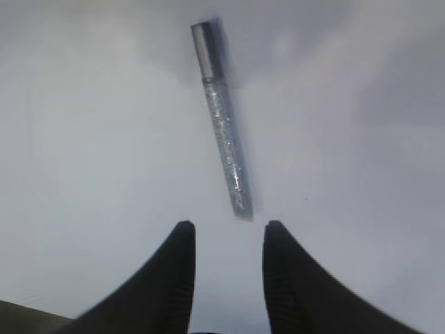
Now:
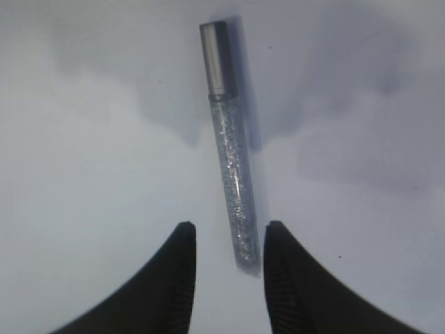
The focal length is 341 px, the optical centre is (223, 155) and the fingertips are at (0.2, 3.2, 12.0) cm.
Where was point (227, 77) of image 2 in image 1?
[215, 67]
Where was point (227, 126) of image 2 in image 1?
[218, 101]
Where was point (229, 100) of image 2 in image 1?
[217, 81]
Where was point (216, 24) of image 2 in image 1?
[203, 25]
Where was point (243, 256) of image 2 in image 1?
[238, 204]
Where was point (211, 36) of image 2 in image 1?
[200, 35]
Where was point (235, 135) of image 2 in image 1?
[224, 107]
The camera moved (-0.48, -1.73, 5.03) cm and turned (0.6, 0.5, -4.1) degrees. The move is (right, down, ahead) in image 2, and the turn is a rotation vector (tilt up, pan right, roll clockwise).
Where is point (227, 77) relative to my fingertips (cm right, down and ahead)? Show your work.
Match in image 1: (215, 67)
Lens distortion: small, but the shift is too small to rely on once the turn is undone
Depth ~ 15.3 cm
Right of the camera = (x - centre x) * depth / focal length = (227 - 223) * 15.3 / 341 = 0.2 cm
Down from the camera = (y - centre y) * depth / focal length = (77 - 155) * 15.3 / 341 = -3.5 cm
Offset = (right, down, depth) - fingertips = (0.2, -3.5, 15.3) - (0.2, 3.2, 12.0) = (0.0, -6.7, 3.3) cm
Would the fingertips close on that exact spot? no
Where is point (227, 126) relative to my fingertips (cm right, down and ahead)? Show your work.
Match in image 1: (218, 101)
Lens distortion: small
Without the rotation = (218, 101) rotated by (-0.6, -0.5, 4.1) degrees = (219, 104)
Shift in y = 104 - 126 = -22 px
Pixels from centre = 104 - 155 = -51 px
Depth = (focal length * move down - pixels from centre * move ahead) / shift = (341 * (-1.73) - (-51) * 5.03) / (-22) = (-589.93 - (-256.53)) / (-22) = -333.4 / (-22) = 15.2 cm
Right of the camera = (x - centre x) * depth / focal length = (227 - 223) * 15.2 / 341 = 0.2 cm
Down from the camera = (y - centre y) * depth / focal length = (126 - 155) * 15.2 / 341 = -1.3 cm
Offset = (right, down, depth) - fingertips = (0.2, -1.3, 15.2) - (0.2, 3.2, 12.0) = (0.0, -4.5, 3.2) cm
Would the fingertips close on that exact spot? no
